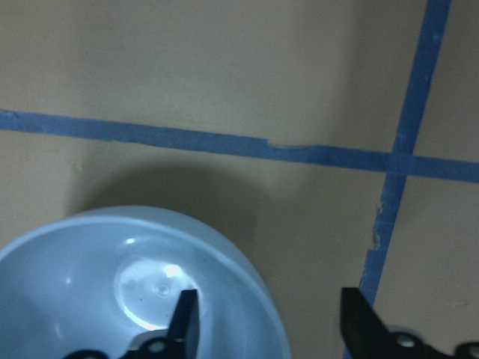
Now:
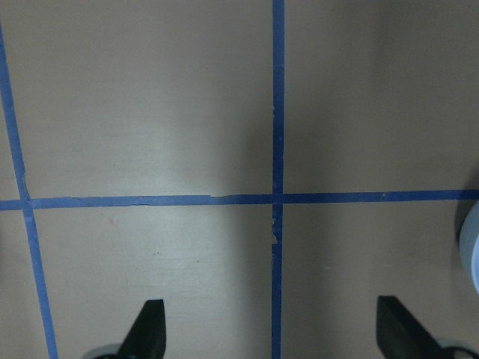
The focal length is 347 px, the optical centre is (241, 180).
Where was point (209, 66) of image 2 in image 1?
out of view
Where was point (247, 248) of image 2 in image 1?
[320, 251]
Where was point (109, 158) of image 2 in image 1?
[78, 38]
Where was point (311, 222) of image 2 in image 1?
[455, 219]
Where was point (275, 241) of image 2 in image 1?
[375, 246]
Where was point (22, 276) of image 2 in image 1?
out of view
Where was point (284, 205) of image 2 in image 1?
[411, 179]
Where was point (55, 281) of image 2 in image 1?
out of view
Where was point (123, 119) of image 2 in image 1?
out of view
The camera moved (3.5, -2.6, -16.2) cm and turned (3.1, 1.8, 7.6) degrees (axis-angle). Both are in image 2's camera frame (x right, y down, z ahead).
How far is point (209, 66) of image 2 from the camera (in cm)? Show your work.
In image 1: out of view, so can't triangulate
Depth by eye ≈ 30.2 cm
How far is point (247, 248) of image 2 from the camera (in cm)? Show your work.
In image 1: (320, 251)
Lens distortion: small
With the camera's turn undone = (320, 251) rotated by (-3.1, -1.8, -7.6) degrees = (319, 260)
Parallax in x = 319 − 247 = 72 px
Pixels from centre = 319 − 241 = 78 px
Depth = (focal length × move right − pixels from centre × move ahead) / parallax = (347 × 3.5 − 78 × (-16.2)) / 72 = (1214.5 − (-1263.6)) / 72 = 2478.1 / 72 = 34.4 cm
